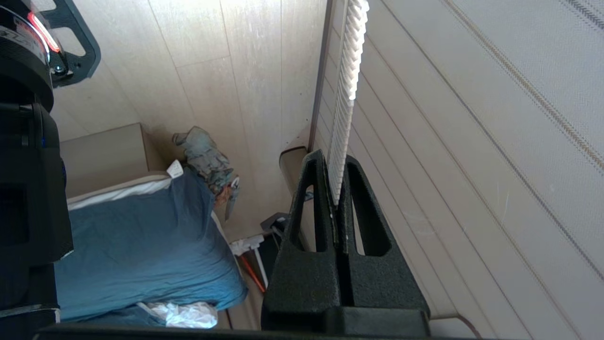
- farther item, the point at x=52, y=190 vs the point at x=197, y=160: The point at x=197, y=160
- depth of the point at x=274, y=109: 1405 millimetres
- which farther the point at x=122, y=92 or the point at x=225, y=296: The point at x=225, y=296
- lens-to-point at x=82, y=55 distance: 318 millimetres
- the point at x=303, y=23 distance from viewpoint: 1095 millimetres
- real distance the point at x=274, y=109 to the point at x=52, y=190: 1221 millimetres
